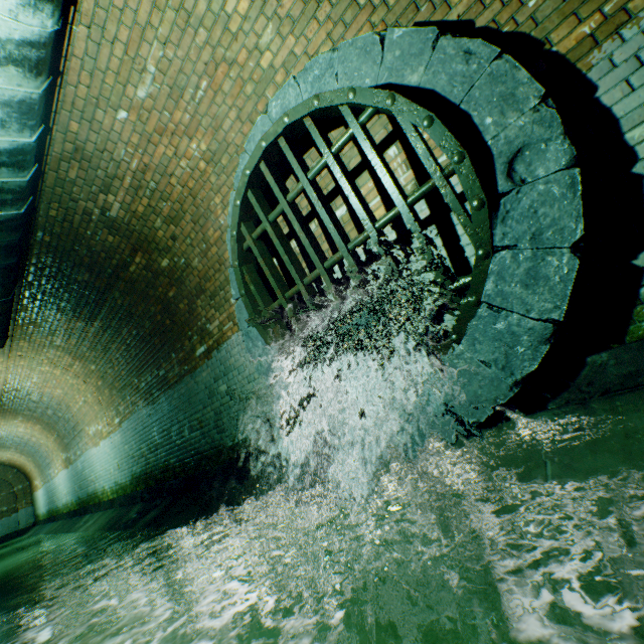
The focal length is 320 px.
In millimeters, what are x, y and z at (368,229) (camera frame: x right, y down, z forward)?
(374, -736, 2572)

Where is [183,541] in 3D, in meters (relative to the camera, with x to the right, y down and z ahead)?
(-1.51, 2.40, 3.52)

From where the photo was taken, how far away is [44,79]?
2.54 meters

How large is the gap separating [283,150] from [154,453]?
665 cm

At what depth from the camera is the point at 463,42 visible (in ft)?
6.95

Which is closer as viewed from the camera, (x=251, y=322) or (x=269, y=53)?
(x=269, y=53)

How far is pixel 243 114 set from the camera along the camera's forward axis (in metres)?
3.41

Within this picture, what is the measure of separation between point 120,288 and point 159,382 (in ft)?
6.42

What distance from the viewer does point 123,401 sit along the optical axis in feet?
25.9

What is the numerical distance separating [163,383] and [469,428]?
5795mm

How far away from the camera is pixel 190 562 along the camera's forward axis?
2.77 meters

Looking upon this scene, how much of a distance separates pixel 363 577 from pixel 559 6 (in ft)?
11.4

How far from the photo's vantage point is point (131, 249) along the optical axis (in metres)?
5.14

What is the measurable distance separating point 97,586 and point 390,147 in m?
5.51

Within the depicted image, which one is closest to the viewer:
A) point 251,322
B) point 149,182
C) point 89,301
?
point 251,322

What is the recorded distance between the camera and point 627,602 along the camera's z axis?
0.94 m

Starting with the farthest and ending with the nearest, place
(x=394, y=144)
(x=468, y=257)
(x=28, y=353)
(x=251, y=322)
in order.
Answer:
1. (x=28, y=353)
2. (x=251, y=322)
3. (x=394, y=144)
4. (x=468, y=257)

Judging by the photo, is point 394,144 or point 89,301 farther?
point 89,301

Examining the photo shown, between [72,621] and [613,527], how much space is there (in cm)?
404

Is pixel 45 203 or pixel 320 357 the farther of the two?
pixel 45 203

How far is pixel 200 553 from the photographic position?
2.90 meters

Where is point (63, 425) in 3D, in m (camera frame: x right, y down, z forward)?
(-9.46, 3.78, 11.80)

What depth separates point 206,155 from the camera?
3809 mm
